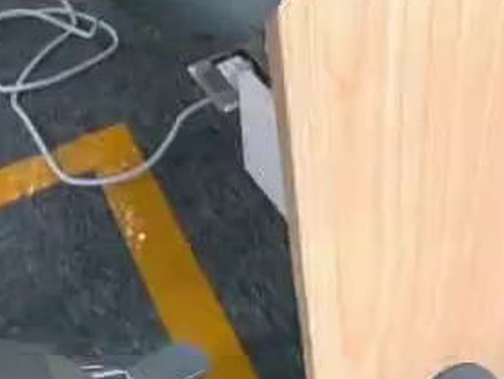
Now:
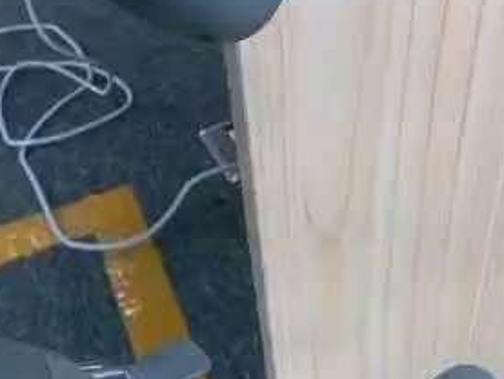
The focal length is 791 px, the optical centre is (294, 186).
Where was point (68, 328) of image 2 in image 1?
[75, 260]
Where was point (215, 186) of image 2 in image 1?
[207, 117]
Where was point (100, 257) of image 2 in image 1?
[101, 192]
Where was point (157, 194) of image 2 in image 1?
[151, 128]
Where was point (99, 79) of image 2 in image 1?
[84, 23]
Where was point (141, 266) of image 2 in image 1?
[141, 197]
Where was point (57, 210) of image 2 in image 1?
[54, 150]
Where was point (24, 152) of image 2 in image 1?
[16, 97]
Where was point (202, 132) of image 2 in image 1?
[191, 66]
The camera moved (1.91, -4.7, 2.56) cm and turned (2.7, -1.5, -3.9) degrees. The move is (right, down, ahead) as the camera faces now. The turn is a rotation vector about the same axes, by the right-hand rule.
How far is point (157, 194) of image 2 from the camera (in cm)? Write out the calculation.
Match in image 1: (151, 128)
Lens distortion: small
Corrected for the turn = (151, 128) rotated by (-2.7, 1.5, 3.9) degrees = (176, 157)
Shift in y = 157 - 194 = -37 px
Pixels from centre = 157 - 186 = -29 px
Depth = (focal length * move down - pixels from centre * move ahead) / shift = (791 * (-4.7) - (-29) * 2.56) / (-37) = (-3717.7 - (-74.24)) / (-37) = -3643.46 / (-37) = 98.5 cm
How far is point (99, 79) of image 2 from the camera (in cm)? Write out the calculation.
Match in image 1: (84, 23)
Lens distortion: small
Corrected for the turn = (84, 23) rotated by (-2.7, 1.5, 3.9) degrees = (118, 49)
Shift in y = 49 - 79 = -30 px
Pixels from centre = 49 - 186 = -137 px
Depth = (focal length * move down - pixels from centre * move ahead) / shift = (791 * (-4.7) - (-137) * 2.56) / (-30) = (-3717.7 - (-350.72)) / (-30) = -3366.98 / (-30) = 112.2 cm
